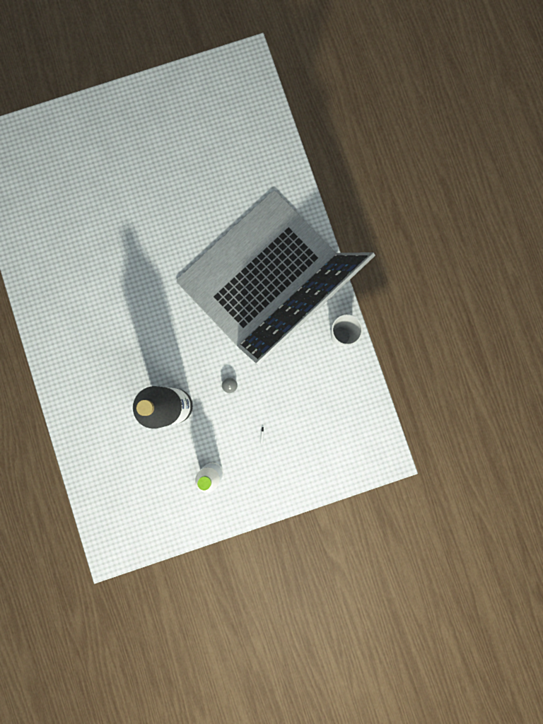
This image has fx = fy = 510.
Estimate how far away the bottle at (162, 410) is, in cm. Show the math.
True size ≈ 8.1 cm
Opposite edges: (162, 387), (162, 426)
Size in pixels = 426 - 387 = 39 px
Depth = focal length * true size / size in pixels = 510 * 8.1 / 39 = 105.9 cm
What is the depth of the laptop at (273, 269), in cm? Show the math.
True size ≈ 34.5 cm
Opposite edges: (215, 324), (314, 231)
Size in pixels = sqrt((314 - 215)^2 + (324 - 231)^2) = 136 px
Depth = focal length * true size / size in pixels = 510 * 34.5 / 136 = 129.4 cm
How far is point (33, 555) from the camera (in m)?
1.906
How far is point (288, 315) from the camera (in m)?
1.166
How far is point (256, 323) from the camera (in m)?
1.280
